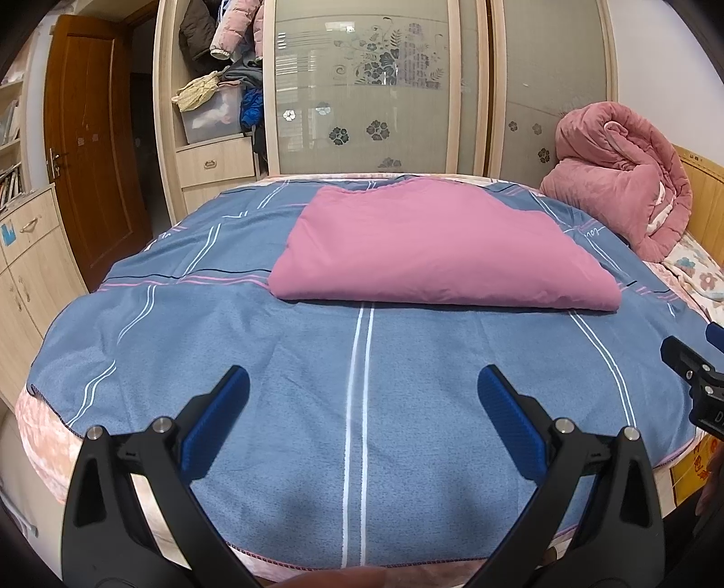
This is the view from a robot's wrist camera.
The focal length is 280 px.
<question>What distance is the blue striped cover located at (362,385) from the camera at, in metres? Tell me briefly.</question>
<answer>The camera sees the blue striped cover located at (362,385) at a depth of 0.242 m.</answer>
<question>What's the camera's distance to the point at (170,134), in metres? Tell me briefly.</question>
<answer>In camera coordinates, the point at (170,134) has a depth of 0.971 m.</answer>
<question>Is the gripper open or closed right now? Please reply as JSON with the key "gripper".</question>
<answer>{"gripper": "open"}</answer>
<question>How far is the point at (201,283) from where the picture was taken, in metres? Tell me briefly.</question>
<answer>The range from the camera to the point at (201,283) is 0.348 m.</answer>
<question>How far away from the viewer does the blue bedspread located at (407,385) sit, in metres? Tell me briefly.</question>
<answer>The range from the camera to the blue bedspread located at (407,385) is 0.243 m.</answer>
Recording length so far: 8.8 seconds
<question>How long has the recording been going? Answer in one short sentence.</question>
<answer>The recording has been going for 8.8 seconds.</answer>
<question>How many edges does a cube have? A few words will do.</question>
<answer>Twelve edges</answer>
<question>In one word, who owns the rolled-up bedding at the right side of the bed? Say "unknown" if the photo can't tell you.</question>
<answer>Unknown</answer>
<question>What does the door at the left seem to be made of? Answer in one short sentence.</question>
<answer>The door seems to be made of wood.</answer>
